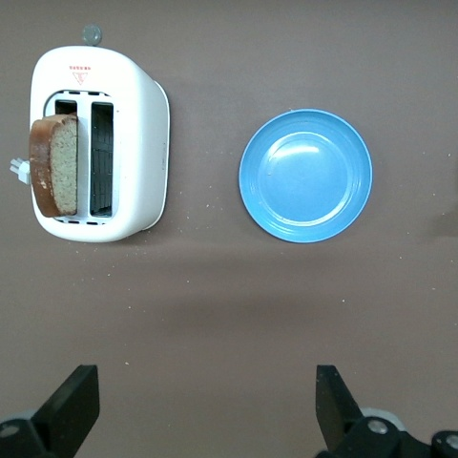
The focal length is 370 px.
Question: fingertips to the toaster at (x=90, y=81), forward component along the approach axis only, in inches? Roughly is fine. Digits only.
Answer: 10

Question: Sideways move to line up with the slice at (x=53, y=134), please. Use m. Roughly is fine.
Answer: 0.16 left

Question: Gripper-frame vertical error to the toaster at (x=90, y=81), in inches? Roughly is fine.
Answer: 8 up

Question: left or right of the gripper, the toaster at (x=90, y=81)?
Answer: left

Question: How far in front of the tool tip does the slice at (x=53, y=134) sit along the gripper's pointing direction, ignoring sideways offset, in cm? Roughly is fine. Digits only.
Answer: 21

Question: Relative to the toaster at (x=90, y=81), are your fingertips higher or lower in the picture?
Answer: lower

